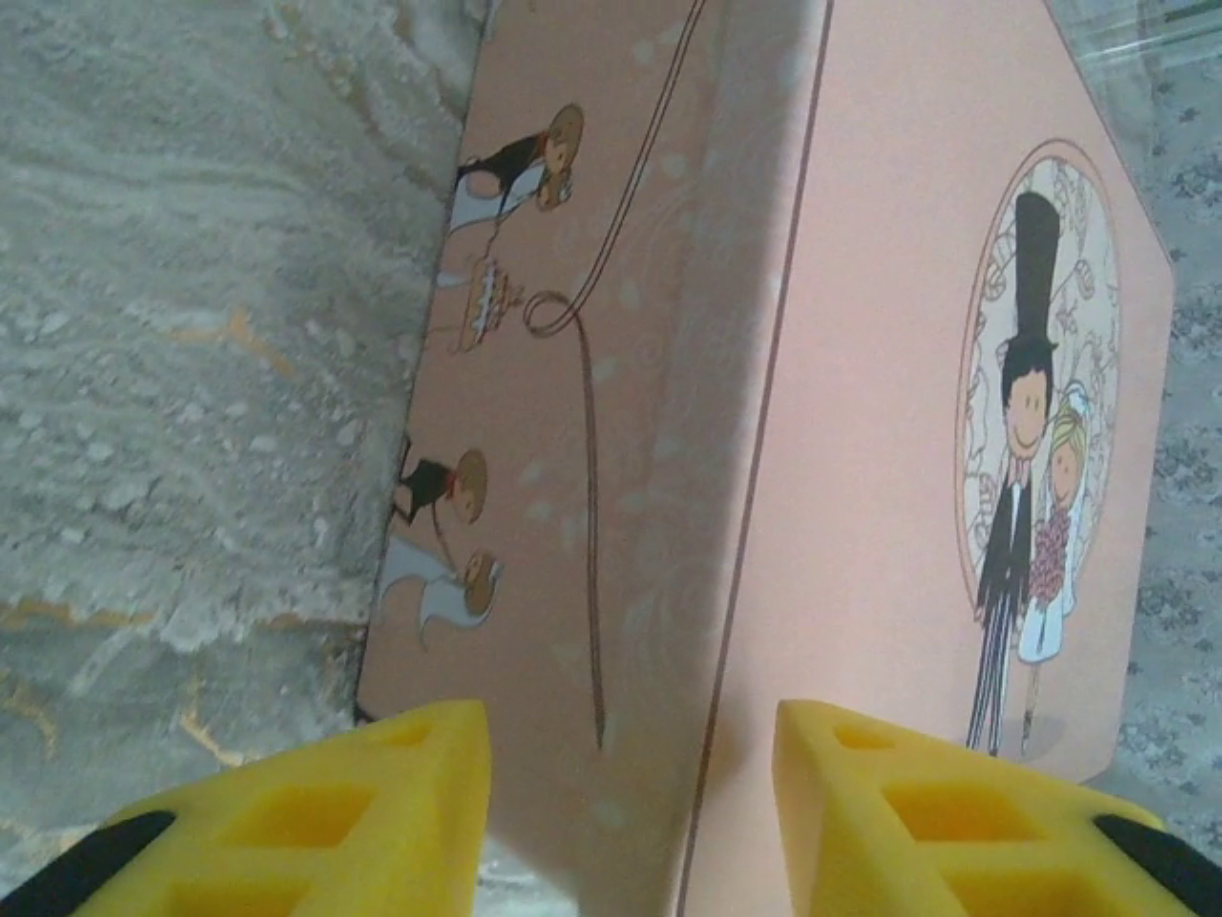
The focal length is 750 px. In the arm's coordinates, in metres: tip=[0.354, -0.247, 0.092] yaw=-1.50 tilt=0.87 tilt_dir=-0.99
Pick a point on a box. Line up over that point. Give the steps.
Box: pixel (860, 383)
Where the gripper would land: (630, 741)
Offset right in the image: about 0.037 m
Offset up in the image: about 0.045 m
Image right, in the arm's axes = (cos(yaw), sin(yaw)) = (cos(-1.50), sin(-1.50)) = (0.071, -0.997)
Image up, in the arm's axes = (-sin(yaw), cos(yaw)) = (0.997, 0.071)
Move = offset right * image right + offset up * image up = 0.037 * (0.071, -0.997) + 0.045 * (0.997, 0.071) = (0.047, -0.034) m
Target = tip + move = (0.354, -0.247) + (0.047, -0.034) = (0.401, -0.281) m
Distance to move = sqrt(0.047^2 + (-0.034)^2) = 0.058 m
Lined up before moving (within 0.02 m)? 0.058 >= 0.02, so no
